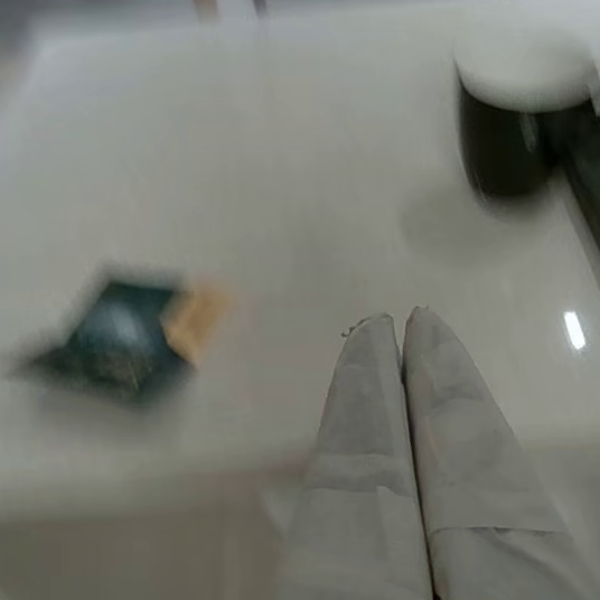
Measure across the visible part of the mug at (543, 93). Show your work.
Physical span ≈ 10.4 cm
Edge pixels: (539, 28), (548, 175)
Span in pixels = √((548 - 539)² + (175 - 28)²) = 147 px
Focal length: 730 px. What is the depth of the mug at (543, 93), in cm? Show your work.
Depth = focal length × physical span / span in pixels = 730 × 10.4 / 147 = 51.6 cm
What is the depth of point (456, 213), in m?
0.54
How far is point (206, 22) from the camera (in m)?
0.79
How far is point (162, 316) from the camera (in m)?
0.49
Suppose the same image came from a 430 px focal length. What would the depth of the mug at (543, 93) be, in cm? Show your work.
Depth = focal length × physical span / span in pixels = 430 × 10.4 / 147 = 30.4 cm
